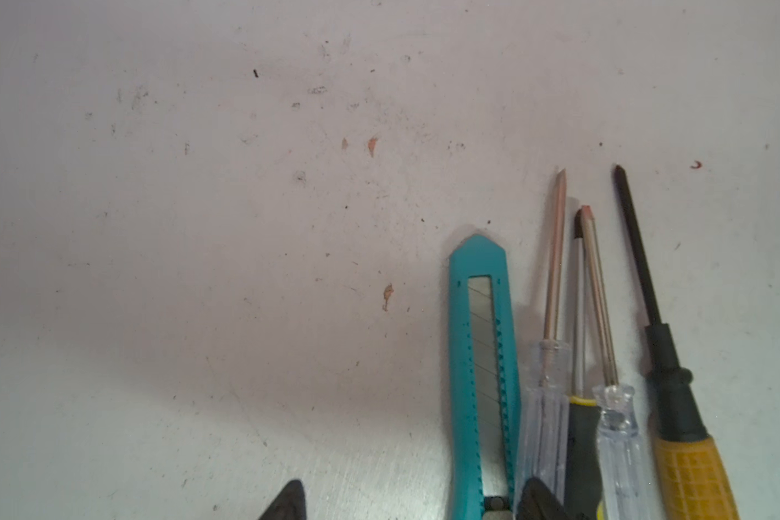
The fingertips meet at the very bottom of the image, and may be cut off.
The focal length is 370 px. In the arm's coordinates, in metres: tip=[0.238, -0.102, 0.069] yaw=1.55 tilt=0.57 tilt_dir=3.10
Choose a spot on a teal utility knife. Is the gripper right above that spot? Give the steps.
Teal utility knife: pixel (478, 398)
Going straight down, the gripper lands at: (403, 439)
Offset right in the image ≈ 0.031 m
Offset up in the image ≈ 0.017 m
Image right, in the arm's axes = (cos(yaw), sin(yaw)) = (cos(1.55), sin(1.55)) = (0.021, 1.000)
Image up, in the arm's axes = (-sin(yaw), cos(yaw)) = (-1.000, 0.021)
Move = offset right × image right + offset up × image up = 0.031 × (0.021, 1.000) + 0.017 × (-1.000, 0.021) = (-0.016, 0.031) m
Target = tip + move = (0.238, -0.102) + (-0.016, 0.031) = (0.222, -0.071) m
Length of the move = √((-0.016)² + 0.031²) = 0.035 m
Lined up (within 0.02 m)? 0.035 ≥ 0.02, so no
